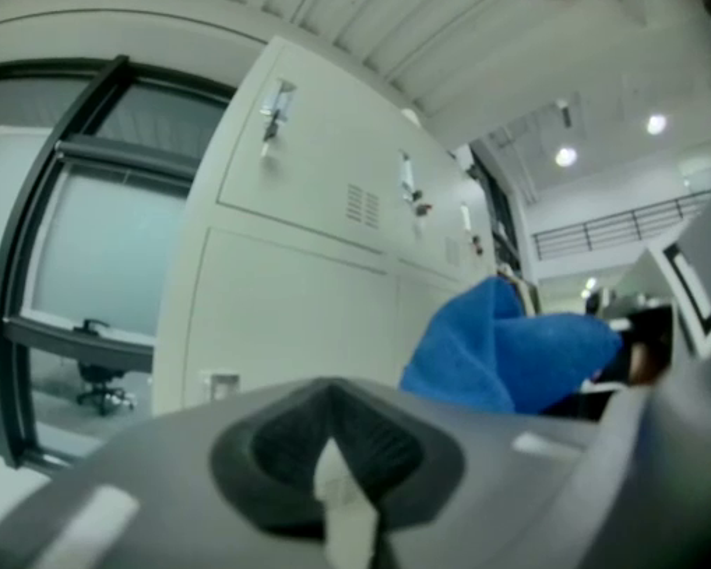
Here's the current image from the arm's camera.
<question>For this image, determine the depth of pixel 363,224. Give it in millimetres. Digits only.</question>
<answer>325</answer>
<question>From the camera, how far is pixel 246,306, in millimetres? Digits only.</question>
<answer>204</answer>
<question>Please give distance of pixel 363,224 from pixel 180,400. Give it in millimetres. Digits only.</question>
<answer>328</answer>
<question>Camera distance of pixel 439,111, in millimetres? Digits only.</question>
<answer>1367</answer>
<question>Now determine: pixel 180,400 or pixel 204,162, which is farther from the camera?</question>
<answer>pixel 204,162</answer>
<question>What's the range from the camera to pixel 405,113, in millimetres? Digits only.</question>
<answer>536</answer>
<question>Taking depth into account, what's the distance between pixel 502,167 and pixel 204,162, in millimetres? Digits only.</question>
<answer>5435</answer>
